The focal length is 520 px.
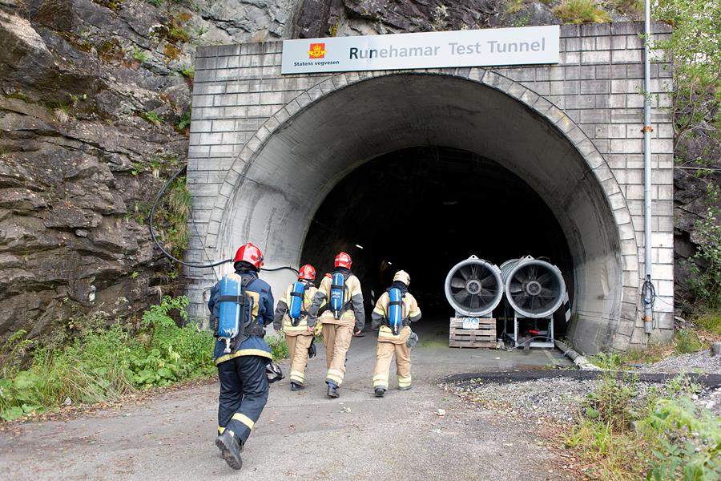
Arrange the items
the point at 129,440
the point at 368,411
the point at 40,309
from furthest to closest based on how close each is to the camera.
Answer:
the point at 40,309, the point at 368,411, the point at 129,440

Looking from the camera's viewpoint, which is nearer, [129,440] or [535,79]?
[129,440]

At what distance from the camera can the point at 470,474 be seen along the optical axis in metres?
3.80

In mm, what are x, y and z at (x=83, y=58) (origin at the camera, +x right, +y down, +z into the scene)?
(-4704, -3084, 8758)

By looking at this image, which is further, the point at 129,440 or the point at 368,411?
the point at 368,411

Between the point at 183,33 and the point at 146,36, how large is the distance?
2.91 feet

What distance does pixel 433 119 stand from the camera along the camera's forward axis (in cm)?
1157

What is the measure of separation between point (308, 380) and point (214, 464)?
11.8ft

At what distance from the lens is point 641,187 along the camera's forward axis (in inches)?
343

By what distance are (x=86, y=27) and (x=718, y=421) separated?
11210mm

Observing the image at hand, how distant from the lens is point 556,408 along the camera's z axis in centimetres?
533

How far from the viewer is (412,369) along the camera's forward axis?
28.3 feet

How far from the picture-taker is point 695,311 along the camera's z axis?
962 centimetres

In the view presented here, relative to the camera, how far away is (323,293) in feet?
22.7

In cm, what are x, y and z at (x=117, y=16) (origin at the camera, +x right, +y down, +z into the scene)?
(-487, -448, 1032)

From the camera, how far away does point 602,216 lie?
30.2ft

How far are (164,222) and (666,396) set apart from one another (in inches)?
325

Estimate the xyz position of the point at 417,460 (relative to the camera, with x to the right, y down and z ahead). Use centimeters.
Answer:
(45, 173, 405)

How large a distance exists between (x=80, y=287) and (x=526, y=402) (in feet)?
20.6

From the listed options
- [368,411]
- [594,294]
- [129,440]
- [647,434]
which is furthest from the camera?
[594,294]

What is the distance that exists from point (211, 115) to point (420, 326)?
9.86 meters

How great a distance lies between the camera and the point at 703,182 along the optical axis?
1027 centimetres
